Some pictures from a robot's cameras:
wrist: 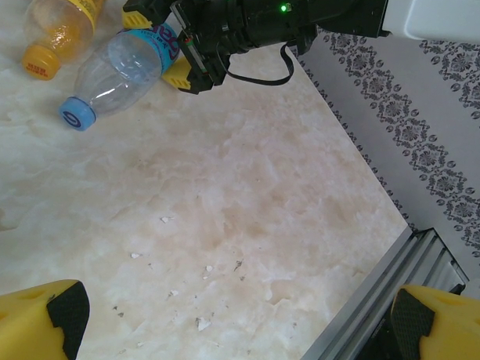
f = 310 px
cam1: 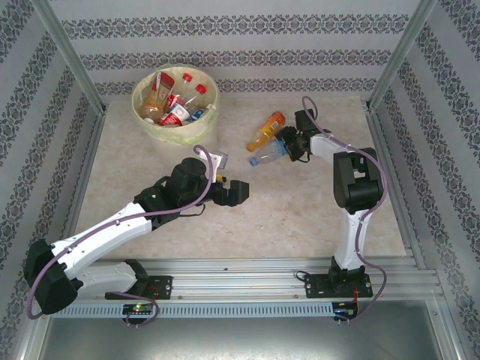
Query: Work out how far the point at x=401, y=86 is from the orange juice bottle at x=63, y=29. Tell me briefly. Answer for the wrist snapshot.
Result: I'd say 0.575m.
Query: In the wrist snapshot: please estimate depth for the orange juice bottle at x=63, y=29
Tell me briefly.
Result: Depth: 0.326m.
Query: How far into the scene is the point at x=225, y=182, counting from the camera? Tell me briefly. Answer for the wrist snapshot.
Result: About 0.406m from the camera.
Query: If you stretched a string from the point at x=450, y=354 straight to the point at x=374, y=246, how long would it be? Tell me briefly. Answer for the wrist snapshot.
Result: I get 0.484m.
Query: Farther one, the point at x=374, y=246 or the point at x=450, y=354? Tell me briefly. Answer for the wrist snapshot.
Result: The point at x=374, y=246, it's more distant.
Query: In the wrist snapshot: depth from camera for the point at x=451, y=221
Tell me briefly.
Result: Estimated at 0.613m.
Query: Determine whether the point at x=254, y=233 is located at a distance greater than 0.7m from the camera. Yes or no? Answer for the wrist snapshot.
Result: no
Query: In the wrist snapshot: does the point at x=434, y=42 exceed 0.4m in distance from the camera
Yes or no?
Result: yes
